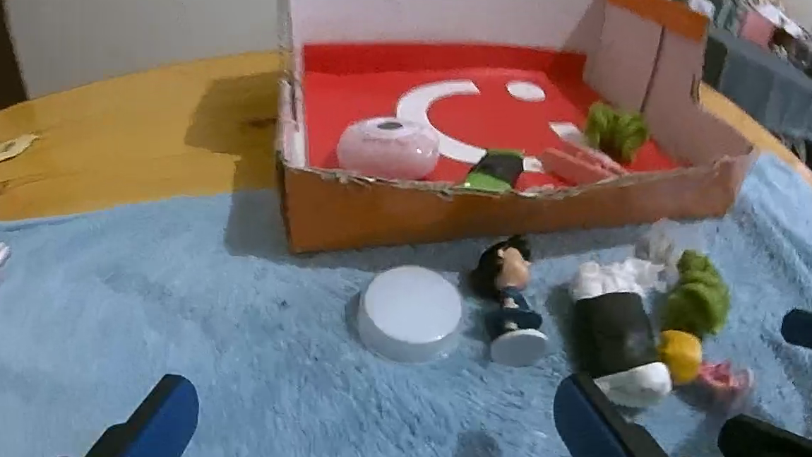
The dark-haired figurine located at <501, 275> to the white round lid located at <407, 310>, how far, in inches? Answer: Best guess: 1.6 inches.
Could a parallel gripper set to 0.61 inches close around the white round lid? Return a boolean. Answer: False
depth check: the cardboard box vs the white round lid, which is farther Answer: The cardboard box is further.
